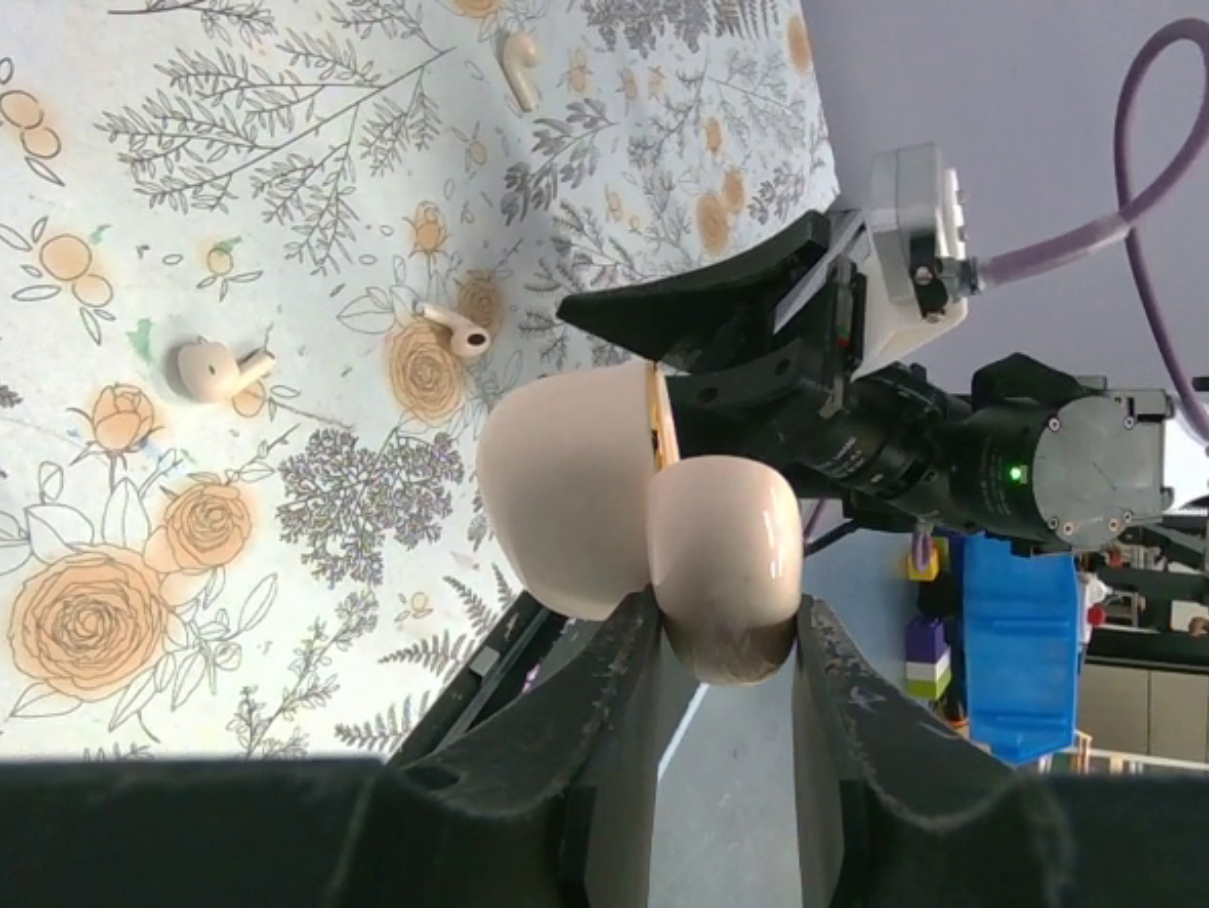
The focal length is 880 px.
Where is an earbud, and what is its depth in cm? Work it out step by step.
Position in the image: (218, 378)
Opposite edges: (177, 365), (258, 380)
Apparent span = √((258 − 177)² + (380 − 365)²) = 82 px
True span ≈ 2.4 cm
Distance = focal length × true span / apparent span = 880 × 2.4 / 82 = 25.8 cm
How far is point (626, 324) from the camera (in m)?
0.389
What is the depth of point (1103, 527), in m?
0.329
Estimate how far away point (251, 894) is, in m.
0.031
